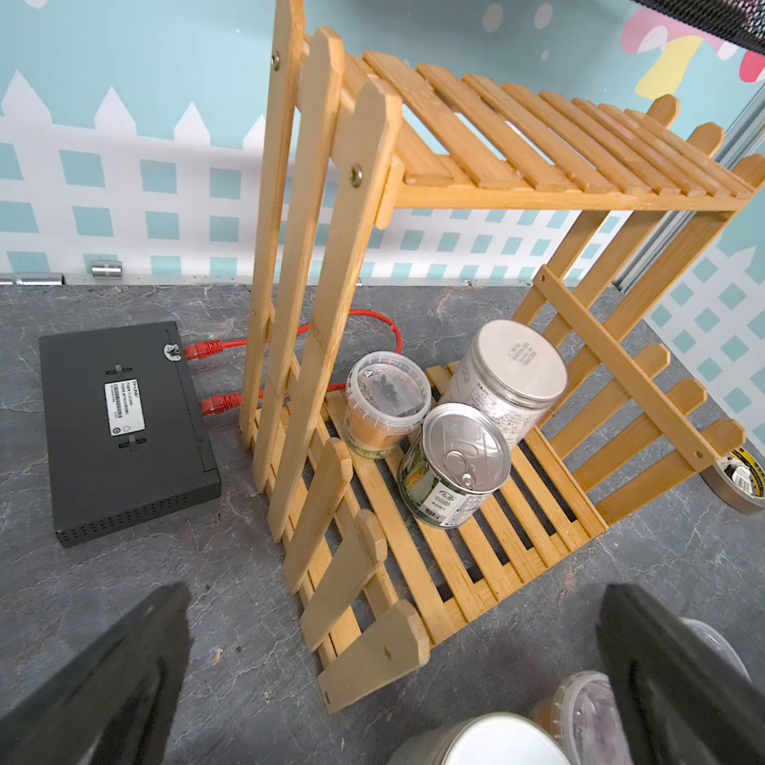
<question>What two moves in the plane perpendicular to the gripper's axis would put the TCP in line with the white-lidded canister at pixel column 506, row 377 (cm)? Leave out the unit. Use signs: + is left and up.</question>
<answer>-9.3, -7.0</answer>
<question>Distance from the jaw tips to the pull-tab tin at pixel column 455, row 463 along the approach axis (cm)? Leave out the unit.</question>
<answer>19.4</answer>
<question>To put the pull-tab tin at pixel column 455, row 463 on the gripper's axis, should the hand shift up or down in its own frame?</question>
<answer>down</answer>
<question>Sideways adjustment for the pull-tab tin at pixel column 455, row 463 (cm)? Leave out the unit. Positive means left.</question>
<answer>-4.9</answer>
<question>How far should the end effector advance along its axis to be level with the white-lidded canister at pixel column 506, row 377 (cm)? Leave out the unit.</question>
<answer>23.9</answer>
